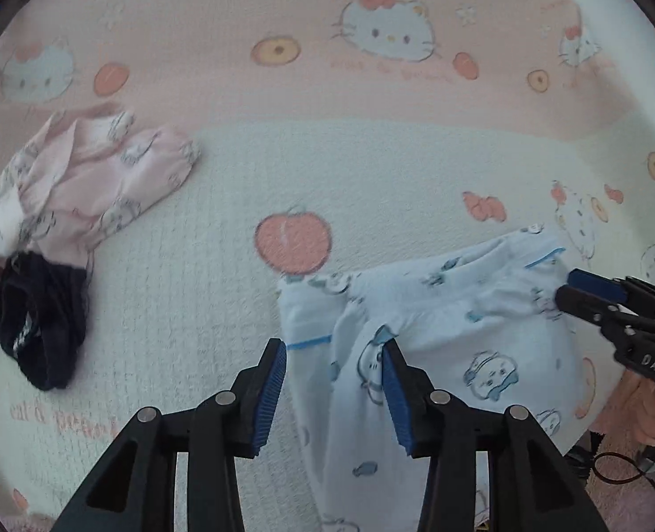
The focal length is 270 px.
What's the distance to the point at (421, 421) from the camera position (centimeters)? Roughly is fine. Return JSON. Answer: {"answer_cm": 7}
depth from camera for the point at (133, 433)
Measure in centimeters. Roughly is fine. Return JSON. Answer: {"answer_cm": 5}
how far is the point at (133, 433) from the point at (217, 410) in real life
Measure in centimeters. Roughly is fine. Return JSON. Answer: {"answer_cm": 3}
Of the point at (183, 443) and the point at (266, 280), which is a longer way from the camera? Return JSON. Answer: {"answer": "point at (266, 280)"}
